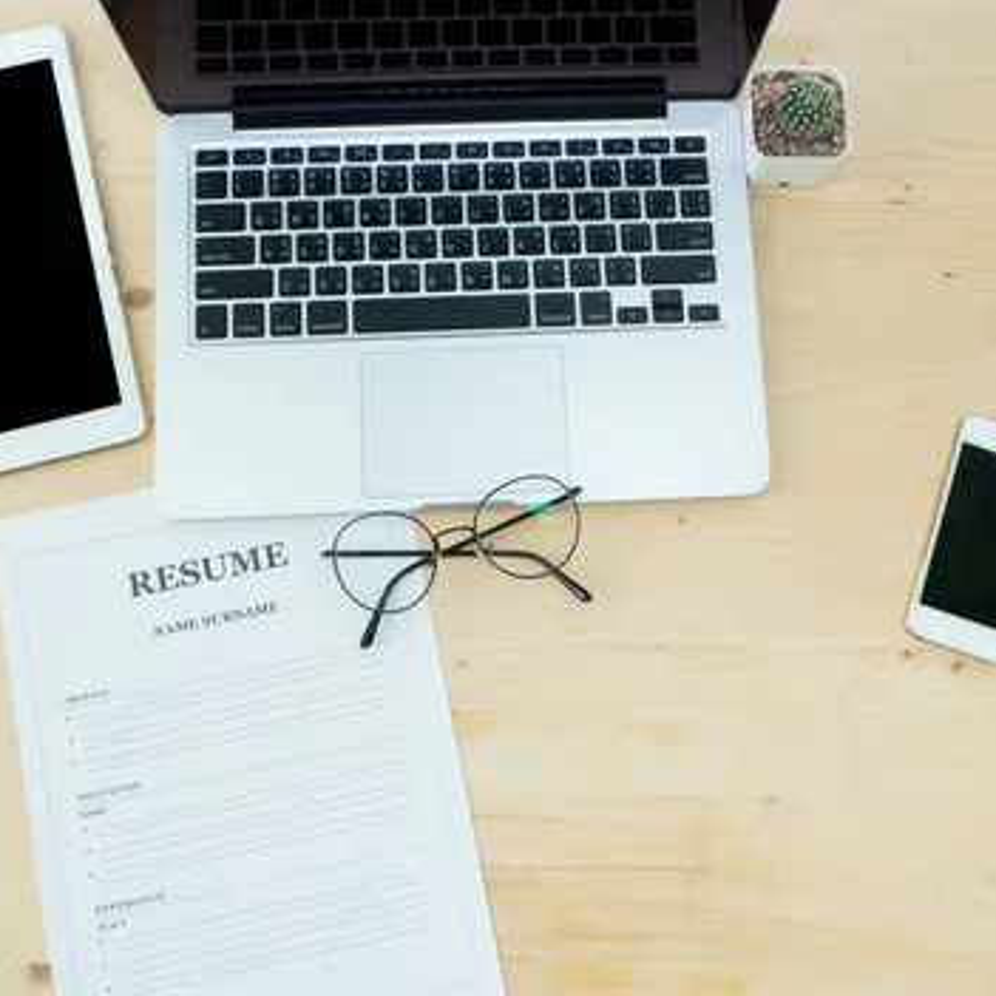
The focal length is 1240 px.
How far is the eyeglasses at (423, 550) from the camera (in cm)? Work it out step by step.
Endpoints: (320, 555), (582, 500)
True span ≈ 16.2 cm
Span in pixels = √((582 − 320)² + (555 − 500)²) = 268 px
Depth = focal length × true span ÷ span in pixels = 1240 × 16.2 ÷ 268 = 75.0 cm
